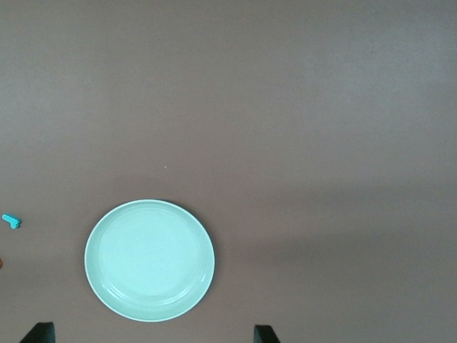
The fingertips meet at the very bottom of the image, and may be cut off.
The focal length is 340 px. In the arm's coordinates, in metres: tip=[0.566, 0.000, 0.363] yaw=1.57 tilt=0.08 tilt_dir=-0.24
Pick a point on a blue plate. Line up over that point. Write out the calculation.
Blue plate: pixel (149, 255)
Spot straight below the gripper: (175, 200)
Error right in the picture ≈ -0.042 m
Error up in the picture ≈ -0.087 m
Picture right, in the arm's axes = (cos(yaw), sin(yaw)) = (cos(1.57), sin(1.57)) = (0.001, 1.000)
Picture up, in the arm's axes = (-sin(yaw), cos(yaw)) = (-1.000, 0.001)
Move = error right · picture right + error up · picture up = -0.042 · (0.001, 1.000) + (-0.087) · (-1.000, 0.001) = (0.087, -0.042) m
New position = tip + move = (0.566, 0.000) + (0.087, -0.042) = (0.653, -0.042) m
Length of the move = √(0.087² + (-0.042)²) = 0.097 m
Lined up before the move (within 0.02 m)? 0.097 ≥ 0.02, so no
